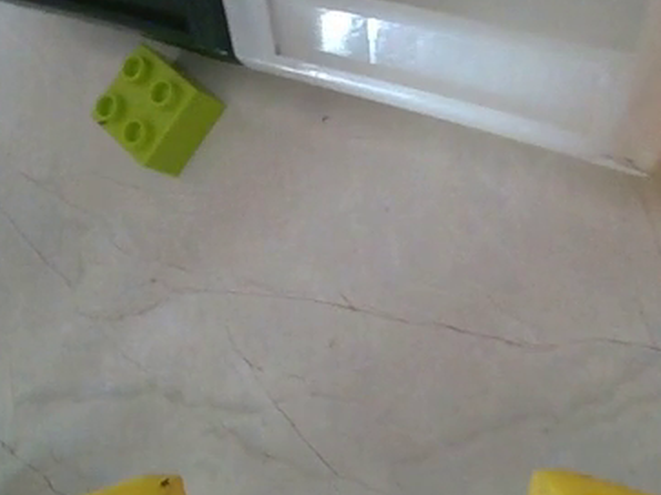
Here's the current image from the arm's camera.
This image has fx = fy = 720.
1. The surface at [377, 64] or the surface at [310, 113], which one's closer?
the surface at [377, 64]
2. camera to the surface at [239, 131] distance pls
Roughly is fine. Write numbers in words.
twenty-five centimetres
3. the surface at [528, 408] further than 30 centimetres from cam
no
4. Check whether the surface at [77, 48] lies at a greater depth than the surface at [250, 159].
yes
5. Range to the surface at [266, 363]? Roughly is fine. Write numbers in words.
twenty-three centimetres
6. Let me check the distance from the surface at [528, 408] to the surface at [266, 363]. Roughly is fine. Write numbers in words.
eight centimetres
